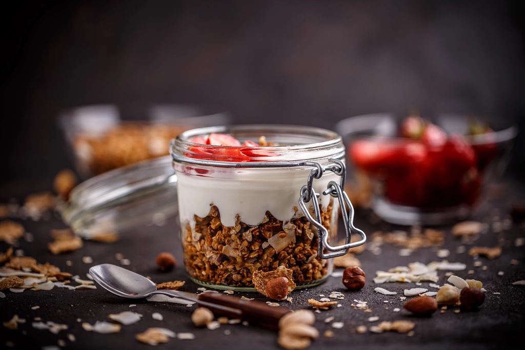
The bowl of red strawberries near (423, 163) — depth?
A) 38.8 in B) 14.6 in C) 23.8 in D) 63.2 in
C) 23.8 in
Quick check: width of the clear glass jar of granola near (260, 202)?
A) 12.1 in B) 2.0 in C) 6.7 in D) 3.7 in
D) 3.7 in
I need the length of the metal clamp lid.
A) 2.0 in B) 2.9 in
A) 2.0 in
